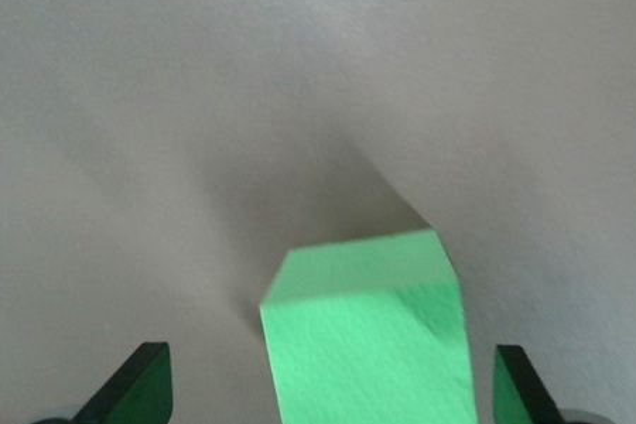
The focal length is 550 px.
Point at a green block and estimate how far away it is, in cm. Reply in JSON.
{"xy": [363, 321], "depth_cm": 16.4}
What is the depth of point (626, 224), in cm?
22.2
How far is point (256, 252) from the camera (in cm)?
22.3
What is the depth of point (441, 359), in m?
0.17
